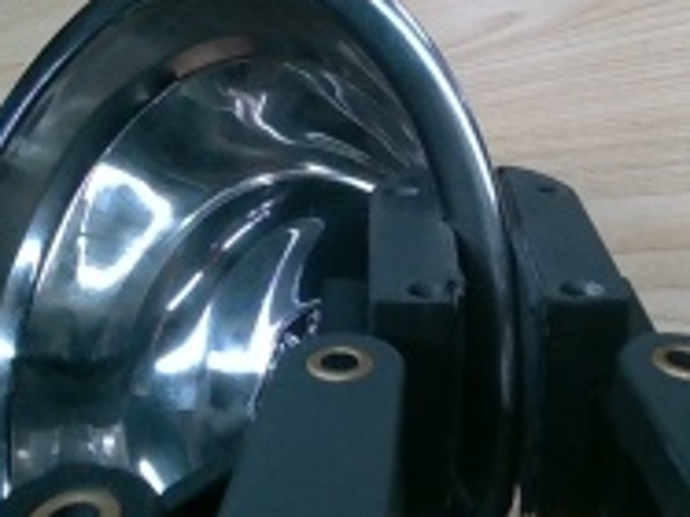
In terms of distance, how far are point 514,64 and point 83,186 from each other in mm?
163

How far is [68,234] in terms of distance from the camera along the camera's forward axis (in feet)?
0.55

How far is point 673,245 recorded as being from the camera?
0.648 ft

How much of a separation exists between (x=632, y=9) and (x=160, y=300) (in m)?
0.19

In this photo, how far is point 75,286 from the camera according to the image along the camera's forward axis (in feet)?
0.55

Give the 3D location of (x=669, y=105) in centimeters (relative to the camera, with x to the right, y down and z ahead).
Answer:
(9.5, -4.5, 22.6)

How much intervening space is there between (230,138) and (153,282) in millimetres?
34

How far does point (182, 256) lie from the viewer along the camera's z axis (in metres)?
0.17

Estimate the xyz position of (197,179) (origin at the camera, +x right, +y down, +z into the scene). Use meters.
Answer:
(-0.029, -0.016, 0.162)

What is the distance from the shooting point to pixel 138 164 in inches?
6.44

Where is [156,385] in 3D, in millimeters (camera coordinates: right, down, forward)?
(-37, 25, 167)

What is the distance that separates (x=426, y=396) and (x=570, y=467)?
16 millimetres

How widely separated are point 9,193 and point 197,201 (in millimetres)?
38

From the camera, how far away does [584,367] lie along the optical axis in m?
0.07

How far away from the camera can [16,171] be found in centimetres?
16.4

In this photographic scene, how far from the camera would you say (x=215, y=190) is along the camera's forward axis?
162 millimetres

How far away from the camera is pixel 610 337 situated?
0.243 ft
